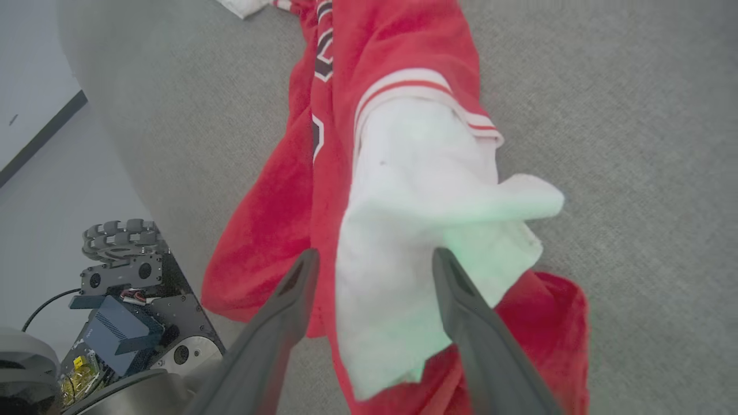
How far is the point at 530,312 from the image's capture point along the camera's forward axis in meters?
0.129

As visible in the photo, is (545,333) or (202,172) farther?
(202,172)

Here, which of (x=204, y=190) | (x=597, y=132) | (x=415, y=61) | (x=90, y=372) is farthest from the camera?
(x=90, y=372)

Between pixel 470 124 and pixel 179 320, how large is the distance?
0.508 metres

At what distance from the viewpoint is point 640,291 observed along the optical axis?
0.133 m

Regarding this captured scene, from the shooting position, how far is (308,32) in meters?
0.199

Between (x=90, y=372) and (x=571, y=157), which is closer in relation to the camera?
(x=571, y=157)

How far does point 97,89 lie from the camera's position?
0.280 meters

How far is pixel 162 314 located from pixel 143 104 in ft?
1.149

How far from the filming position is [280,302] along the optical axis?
79 millimetres

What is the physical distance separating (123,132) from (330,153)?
232 millimetres

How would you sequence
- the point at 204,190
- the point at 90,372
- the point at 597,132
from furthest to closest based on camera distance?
the point at 90,372 > the point at 204,190 > the point at 597,132

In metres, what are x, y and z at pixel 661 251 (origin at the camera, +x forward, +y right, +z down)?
(0.134, 0.143, 0.022)

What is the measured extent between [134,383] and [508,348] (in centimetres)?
41.0

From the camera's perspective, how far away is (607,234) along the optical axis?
0.460ft

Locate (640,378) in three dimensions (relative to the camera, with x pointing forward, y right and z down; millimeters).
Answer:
(127, 127, 81)

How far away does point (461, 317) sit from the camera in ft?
0.249

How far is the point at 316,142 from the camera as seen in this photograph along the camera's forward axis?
159 millimetres

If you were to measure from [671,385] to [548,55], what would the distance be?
0.181 m

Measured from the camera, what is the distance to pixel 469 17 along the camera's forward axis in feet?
0.593

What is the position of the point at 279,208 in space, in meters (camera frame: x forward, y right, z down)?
(0.167, -0.052, 0.001)

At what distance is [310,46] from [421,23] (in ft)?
0.248

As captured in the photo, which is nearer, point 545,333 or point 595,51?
point 545,333
